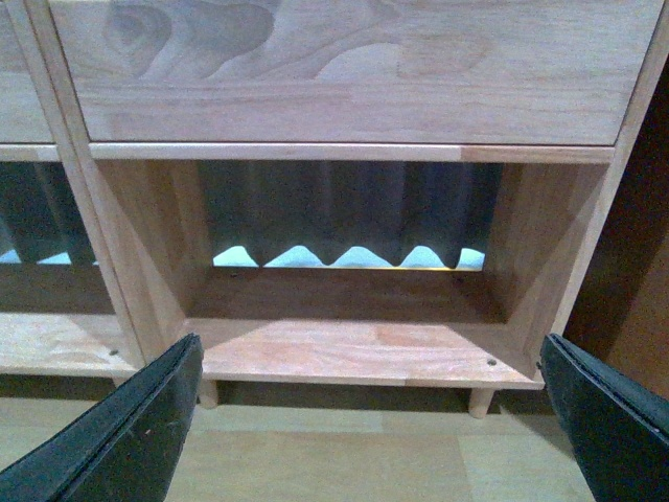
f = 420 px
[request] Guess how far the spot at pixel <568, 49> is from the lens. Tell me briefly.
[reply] 357 mm, roughly.
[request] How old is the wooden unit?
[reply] I can't tell its age from the photo.
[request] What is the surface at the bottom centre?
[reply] Floor
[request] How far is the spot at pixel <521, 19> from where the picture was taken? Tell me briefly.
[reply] Estimated at 348 mm.
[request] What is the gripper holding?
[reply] Nothing
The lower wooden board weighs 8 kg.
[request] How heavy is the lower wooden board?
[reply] 8 kg
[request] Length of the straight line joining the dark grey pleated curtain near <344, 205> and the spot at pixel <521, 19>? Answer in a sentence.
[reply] It comes to 499 mm.
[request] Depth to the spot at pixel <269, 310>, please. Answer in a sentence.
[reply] It's about 746 mm away.
